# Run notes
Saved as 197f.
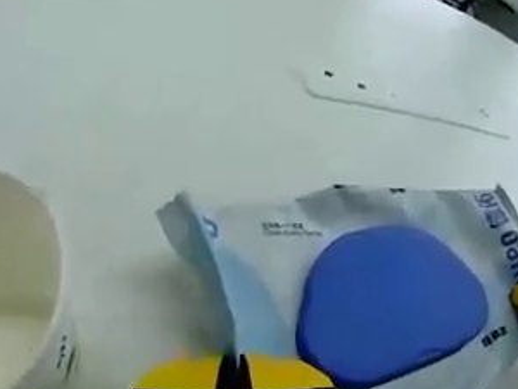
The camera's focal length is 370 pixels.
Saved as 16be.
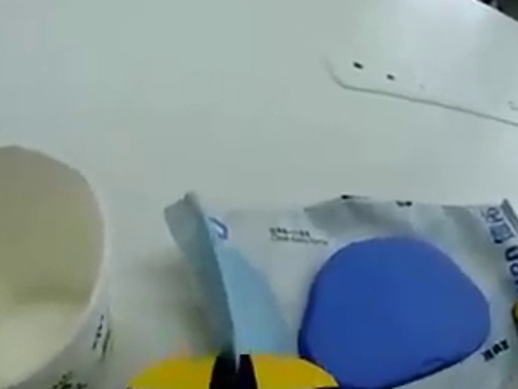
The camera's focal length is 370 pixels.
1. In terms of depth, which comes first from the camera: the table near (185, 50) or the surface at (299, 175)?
the surface at (299, 175)
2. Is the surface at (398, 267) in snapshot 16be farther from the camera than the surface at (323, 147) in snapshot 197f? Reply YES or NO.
NO
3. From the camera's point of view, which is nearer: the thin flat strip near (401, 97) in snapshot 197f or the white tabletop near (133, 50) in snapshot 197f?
the white tabletop
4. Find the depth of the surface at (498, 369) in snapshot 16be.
0.148 m
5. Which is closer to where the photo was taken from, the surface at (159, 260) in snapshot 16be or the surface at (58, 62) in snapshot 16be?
the surface at (159, 260) in snapshot 16be
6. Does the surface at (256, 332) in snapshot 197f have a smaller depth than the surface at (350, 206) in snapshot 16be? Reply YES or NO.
YES
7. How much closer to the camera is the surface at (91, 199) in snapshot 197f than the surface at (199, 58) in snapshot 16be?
0.099 m
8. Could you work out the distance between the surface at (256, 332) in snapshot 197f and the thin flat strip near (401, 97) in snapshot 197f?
0.295 m
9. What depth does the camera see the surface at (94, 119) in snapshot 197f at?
0.215 m
